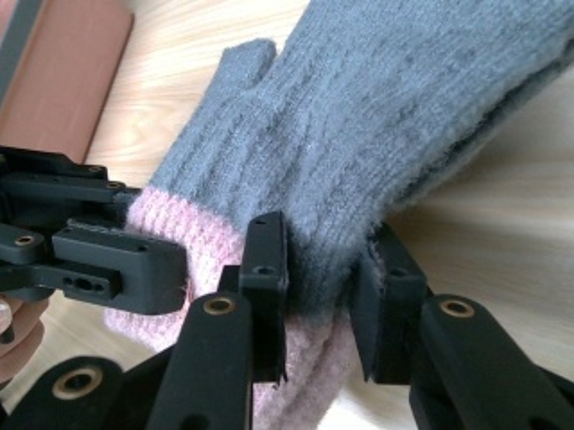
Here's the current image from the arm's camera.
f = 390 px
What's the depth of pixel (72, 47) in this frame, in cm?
33 cm
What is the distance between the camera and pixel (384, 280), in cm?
7 cm
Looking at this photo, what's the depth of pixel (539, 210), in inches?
5 in
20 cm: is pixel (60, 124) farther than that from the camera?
Yes
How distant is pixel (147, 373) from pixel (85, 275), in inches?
3 in
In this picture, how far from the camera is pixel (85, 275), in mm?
116 mm
